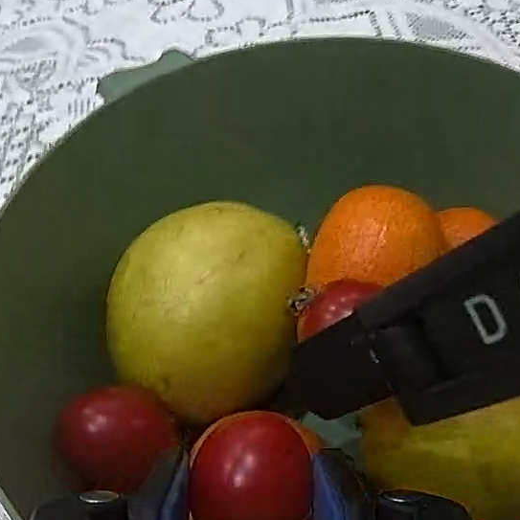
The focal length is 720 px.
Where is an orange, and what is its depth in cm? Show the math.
Location: (374, 235)
Edges: (315, 239), (442, 232)
Size in the image = sqrt((442 - 315)**2 + (239 - 232)**2) = 127 px
Real size ~ 3.6 cm
Distance from the camera = focal length * real size / size in the image = 720 * 3.6 / 127 = 20.4 cm
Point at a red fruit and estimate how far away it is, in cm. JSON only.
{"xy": [252, 472], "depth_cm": 14.4}
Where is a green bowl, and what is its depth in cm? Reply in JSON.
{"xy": [283, 126], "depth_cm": 23.9}
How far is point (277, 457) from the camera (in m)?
0.147
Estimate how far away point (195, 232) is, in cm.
20.6
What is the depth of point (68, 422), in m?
0.189
